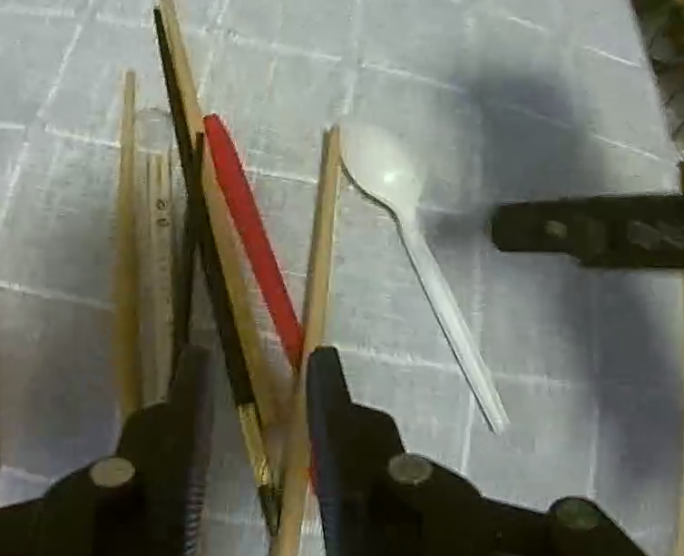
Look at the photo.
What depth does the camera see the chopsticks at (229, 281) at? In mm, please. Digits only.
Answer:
216
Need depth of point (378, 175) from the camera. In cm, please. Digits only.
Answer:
25.1
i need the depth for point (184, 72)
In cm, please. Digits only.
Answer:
23.8
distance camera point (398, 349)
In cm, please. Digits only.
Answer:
22.9
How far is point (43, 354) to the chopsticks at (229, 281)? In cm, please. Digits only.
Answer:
7.9
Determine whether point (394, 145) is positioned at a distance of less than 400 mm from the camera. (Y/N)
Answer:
Y.
